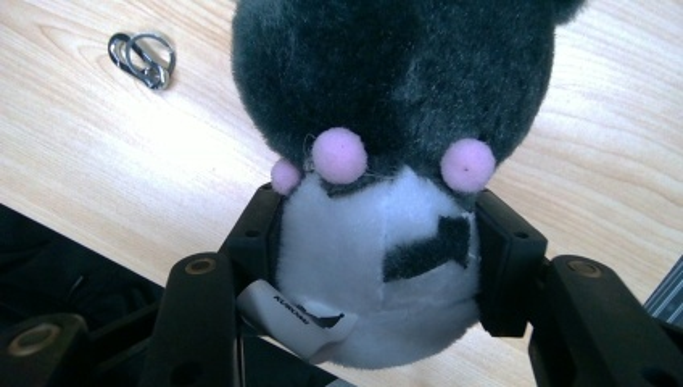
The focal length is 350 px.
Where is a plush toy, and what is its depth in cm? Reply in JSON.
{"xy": [392, 87], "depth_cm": 6.4}
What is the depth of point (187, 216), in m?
0.265
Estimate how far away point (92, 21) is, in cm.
24.5
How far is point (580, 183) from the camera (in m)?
0.241
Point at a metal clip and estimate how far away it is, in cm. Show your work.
Pixel: (155, 73)
Opposite edges: (130, 75), (157, 34)
Size in the image = √((157 − 130)² + (75 − 34)²) = 49 px
True size ≈ 3.3 cm
Depth = focal length × true size / size in the image = 350 × 3.3 / 49 = 23.6 cm
